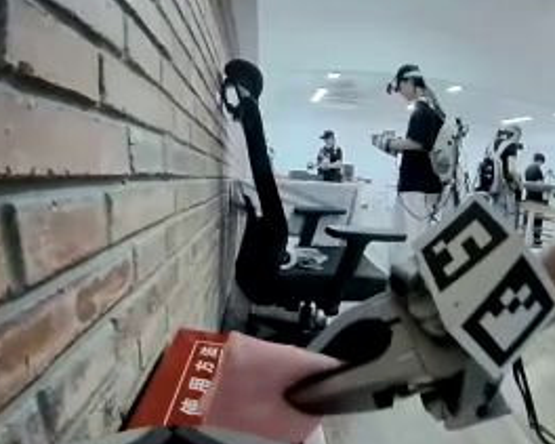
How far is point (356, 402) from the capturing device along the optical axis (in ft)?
0.714

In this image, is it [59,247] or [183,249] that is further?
[183,249]

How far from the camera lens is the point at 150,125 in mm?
365

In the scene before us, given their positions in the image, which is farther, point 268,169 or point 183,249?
point 268,169

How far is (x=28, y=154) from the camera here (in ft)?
0.461

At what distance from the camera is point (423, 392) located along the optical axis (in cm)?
21.6

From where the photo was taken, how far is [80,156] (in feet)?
0.658

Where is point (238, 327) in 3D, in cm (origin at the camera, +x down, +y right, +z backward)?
(49.0, -16.5, -144.0)

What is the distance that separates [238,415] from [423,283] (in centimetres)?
16.9

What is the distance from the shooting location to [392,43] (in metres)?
3.756

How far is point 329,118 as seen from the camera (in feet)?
14.795

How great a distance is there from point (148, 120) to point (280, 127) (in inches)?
168.87

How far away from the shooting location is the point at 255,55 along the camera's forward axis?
1751mm

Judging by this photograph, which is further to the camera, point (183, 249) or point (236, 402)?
point (183, 249)

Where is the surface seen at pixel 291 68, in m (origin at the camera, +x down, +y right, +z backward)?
(-1.899, 0.241, -3.991)

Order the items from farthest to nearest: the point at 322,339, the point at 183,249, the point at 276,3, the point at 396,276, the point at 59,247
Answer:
the point at 276,3, the point at 183,249, the point at 322,339, the point at 396,276, the point at 59,247

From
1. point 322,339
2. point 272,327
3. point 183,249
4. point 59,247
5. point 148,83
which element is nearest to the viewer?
point 59,247

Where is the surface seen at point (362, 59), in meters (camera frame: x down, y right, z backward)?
(-1.940, 1.098, -3.911)

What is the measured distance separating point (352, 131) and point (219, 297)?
392.9cm

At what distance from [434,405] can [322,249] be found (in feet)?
4.085

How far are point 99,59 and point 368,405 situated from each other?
34.1 cm

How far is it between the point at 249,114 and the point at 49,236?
916 millimetres

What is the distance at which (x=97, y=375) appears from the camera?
0.216 metres
